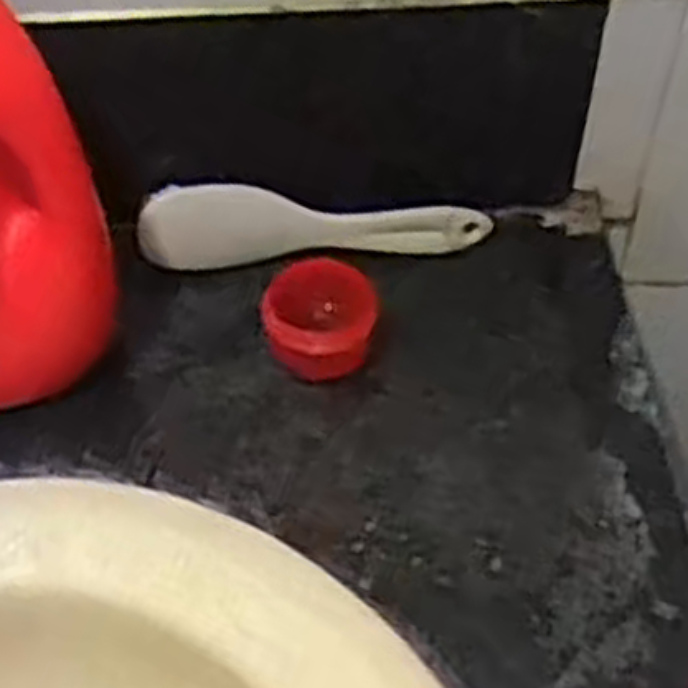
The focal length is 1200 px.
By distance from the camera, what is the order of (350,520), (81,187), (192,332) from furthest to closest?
(192,332), (350,520), (81,187)

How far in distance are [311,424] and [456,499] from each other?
0.261 feet

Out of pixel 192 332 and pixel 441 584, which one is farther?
pixel 192 332

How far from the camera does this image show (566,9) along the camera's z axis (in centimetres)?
61.4

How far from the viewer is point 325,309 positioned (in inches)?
24.56

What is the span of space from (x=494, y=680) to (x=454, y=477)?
0.337ft

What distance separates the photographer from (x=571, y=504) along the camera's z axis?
58.8cm

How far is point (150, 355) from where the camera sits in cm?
63.4

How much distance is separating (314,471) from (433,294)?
12.9 centimetres

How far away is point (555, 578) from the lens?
0.561 metres

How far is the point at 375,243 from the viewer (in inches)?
26.87

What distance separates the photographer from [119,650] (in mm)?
542

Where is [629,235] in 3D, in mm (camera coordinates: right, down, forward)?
(178, -69, 768)

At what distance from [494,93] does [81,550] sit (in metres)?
0.328

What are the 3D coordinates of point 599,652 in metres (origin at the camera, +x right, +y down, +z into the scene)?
(0.108, 0.130, 0.535)

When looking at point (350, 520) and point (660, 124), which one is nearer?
point (350, 520)

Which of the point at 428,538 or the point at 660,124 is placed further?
the point at 660,124

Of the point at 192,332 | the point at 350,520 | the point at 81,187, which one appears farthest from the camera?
the point at 192,332

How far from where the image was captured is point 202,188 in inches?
25.87

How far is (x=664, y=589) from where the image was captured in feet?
1.840

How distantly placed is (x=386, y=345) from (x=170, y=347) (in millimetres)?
115

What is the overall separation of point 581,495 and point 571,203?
0.195 meters

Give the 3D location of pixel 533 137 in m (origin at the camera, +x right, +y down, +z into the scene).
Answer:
(0.107, -0.117, 0.686)
